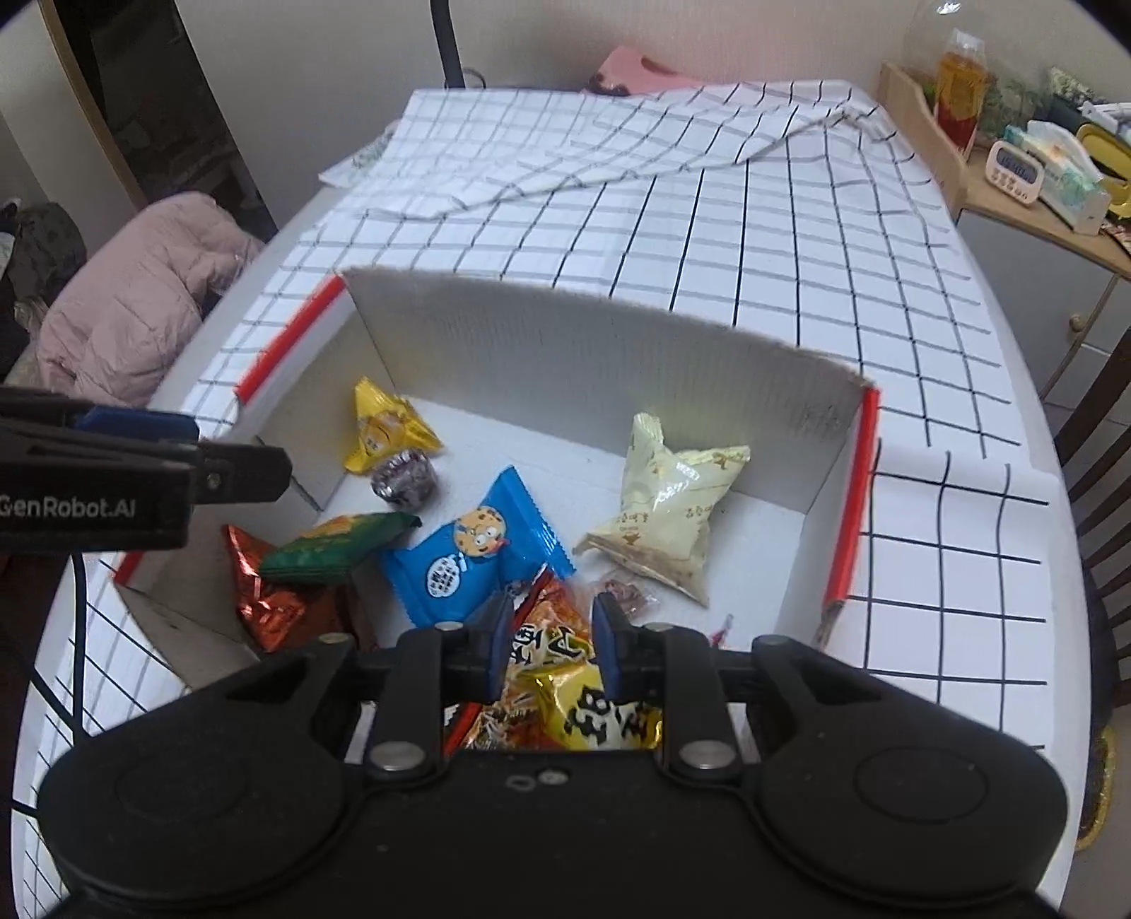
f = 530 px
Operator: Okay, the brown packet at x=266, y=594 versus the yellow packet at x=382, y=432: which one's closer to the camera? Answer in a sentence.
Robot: Of the brown packet at x=266, y=594 and the yellow packet at x=382, y=432, the lower depth value goes to the brown packet.
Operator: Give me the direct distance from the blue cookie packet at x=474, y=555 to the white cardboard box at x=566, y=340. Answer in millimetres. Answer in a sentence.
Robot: In the real scene, the blue cookie packet at x=474, y=555 and the white cardboard box at x=566, y=340 are separated by 111 mm, point to point.
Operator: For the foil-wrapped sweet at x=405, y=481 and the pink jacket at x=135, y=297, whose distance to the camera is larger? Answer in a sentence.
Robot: Looking at the foil-wrapped sweet at x=405, y=481 and the pink jacket at x=135, y=297, the one further back is the pink jacket.
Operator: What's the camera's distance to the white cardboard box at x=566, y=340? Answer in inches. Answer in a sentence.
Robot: The white cardboard box at x=566, y=340 appears at a camera distance of 9.7 in.
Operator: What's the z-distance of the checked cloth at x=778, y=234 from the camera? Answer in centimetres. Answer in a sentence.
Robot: The checked cloth at x=778, y=234 has a depth from the camera of 40.5 cm.
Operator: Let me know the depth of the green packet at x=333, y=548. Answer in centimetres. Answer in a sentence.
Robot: The z-distance from the camera to the green packet at x=333, y=548 is 22.4 cm.
